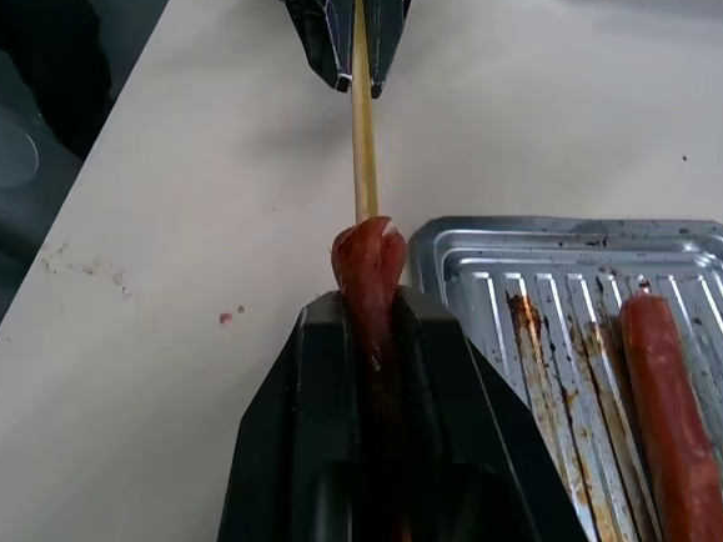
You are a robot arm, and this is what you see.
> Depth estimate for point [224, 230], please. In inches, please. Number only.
7.2
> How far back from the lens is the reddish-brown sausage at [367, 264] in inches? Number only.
3.5
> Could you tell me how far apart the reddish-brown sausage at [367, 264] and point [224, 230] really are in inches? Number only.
4.3
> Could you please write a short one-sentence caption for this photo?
A gripper holds a sausage in line with a wooden stick while another sausage rests on a metal tray.
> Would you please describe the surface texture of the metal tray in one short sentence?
The tray has a row of raised parallel ridges, with some brown residue on them.
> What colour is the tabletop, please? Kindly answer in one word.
White
